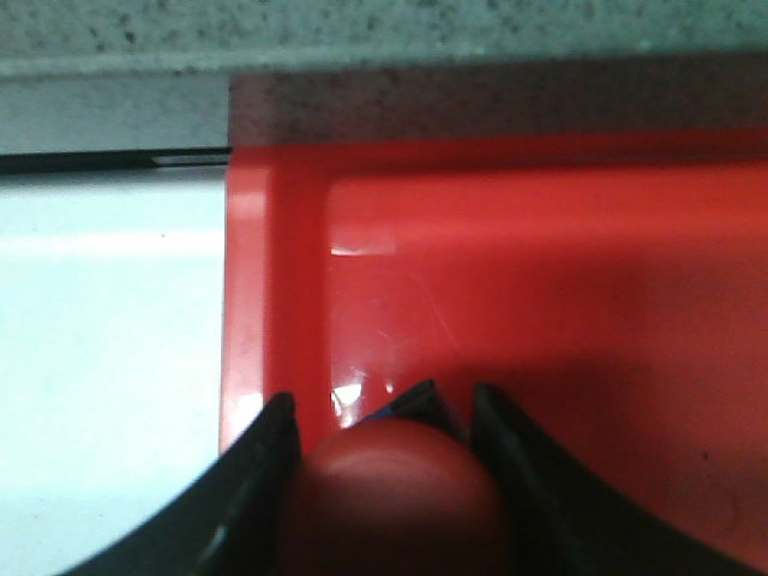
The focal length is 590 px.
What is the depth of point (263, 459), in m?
0.088
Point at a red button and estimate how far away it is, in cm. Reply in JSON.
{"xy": [403, 498], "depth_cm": 8.7}
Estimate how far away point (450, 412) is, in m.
0.135
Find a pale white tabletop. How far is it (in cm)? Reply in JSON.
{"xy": [107, 337], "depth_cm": 19.8}
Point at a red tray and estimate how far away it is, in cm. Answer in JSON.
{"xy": [539, 265], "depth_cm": 18.9}
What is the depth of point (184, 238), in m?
0.201
